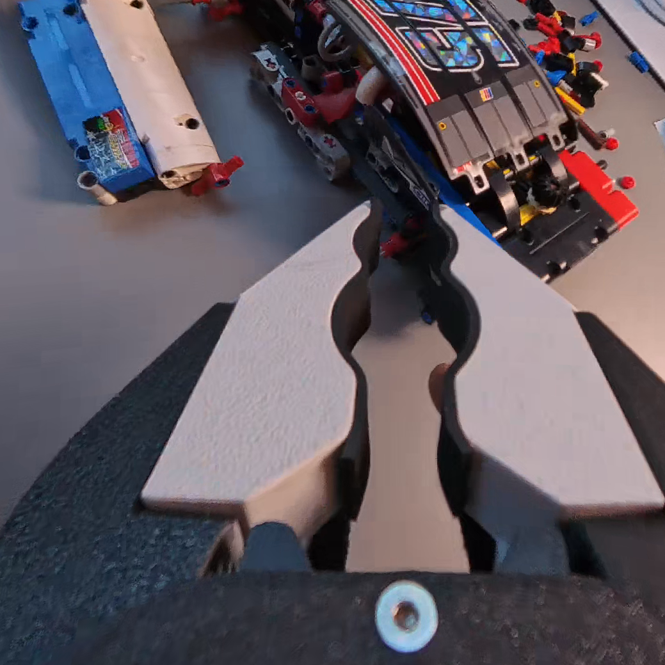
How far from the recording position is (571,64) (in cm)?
28.4

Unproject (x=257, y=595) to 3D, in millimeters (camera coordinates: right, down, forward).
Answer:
(-6, 25, 57)

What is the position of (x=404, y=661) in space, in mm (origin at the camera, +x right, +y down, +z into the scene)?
(7, 29, 51)

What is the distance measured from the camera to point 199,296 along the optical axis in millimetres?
206

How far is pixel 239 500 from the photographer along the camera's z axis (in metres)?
0.070

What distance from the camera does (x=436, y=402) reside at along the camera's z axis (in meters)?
0.203

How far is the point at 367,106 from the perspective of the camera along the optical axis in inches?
7.35

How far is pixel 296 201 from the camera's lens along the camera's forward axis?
227 millimetres

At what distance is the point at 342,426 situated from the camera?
7.6 centimetres

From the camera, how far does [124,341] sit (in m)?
0.196

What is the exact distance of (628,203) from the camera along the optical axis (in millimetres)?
199
